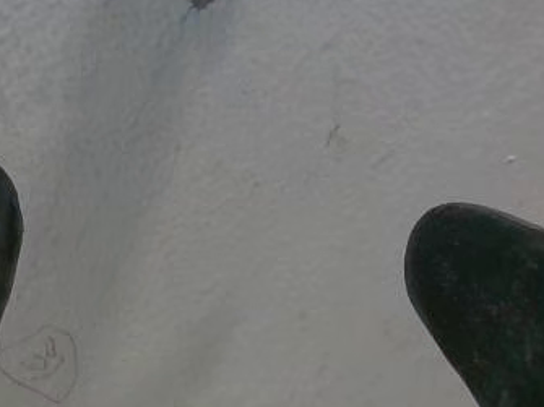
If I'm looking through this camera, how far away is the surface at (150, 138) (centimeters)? 21.1 cm or so.
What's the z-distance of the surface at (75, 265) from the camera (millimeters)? That's 223 mm.
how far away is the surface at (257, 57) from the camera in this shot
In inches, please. It's 8.5 in away.
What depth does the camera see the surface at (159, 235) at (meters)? Close to 0.234 m.
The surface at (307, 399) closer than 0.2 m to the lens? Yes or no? no
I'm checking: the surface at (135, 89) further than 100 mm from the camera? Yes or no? yes
